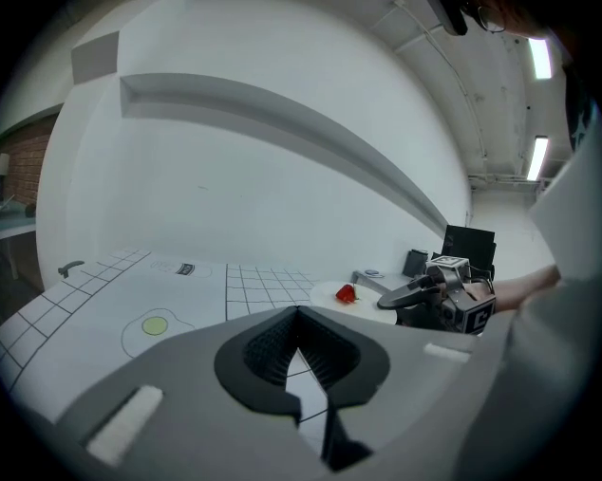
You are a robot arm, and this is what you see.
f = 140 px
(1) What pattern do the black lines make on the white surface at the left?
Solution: They form a grid of squares, like tiles.
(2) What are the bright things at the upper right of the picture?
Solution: Ceiling lights
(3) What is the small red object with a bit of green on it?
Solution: It looks like a strawberry.
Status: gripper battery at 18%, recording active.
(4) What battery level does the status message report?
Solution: The gripper battery is at 18%.
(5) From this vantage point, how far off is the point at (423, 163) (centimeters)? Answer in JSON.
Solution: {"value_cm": 87.6}
